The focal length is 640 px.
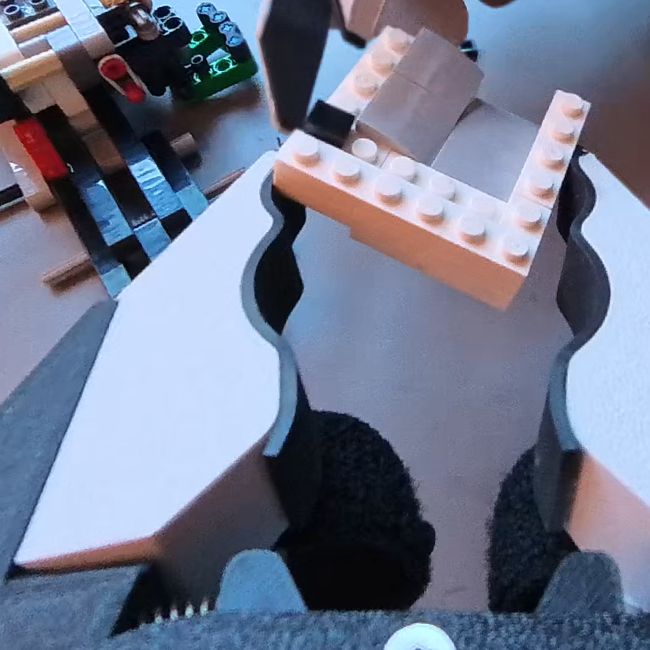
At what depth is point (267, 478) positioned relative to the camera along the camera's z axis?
75 mm

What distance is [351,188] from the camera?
10.7 cm

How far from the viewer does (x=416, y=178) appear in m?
0.11

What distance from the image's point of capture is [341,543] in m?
0.10

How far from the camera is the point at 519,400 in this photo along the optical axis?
0.18m

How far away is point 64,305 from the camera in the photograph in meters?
0.22

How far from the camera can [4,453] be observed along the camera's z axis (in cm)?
8.1

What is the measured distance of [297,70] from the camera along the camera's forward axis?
147mm
